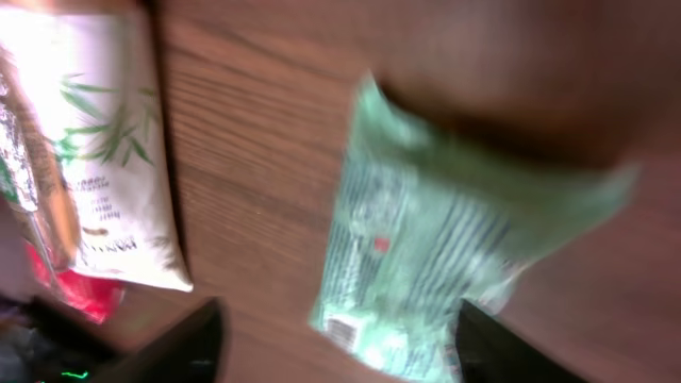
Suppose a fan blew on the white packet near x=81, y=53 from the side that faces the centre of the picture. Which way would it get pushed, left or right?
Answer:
left
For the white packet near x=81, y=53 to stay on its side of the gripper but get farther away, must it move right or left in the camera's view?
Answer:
left
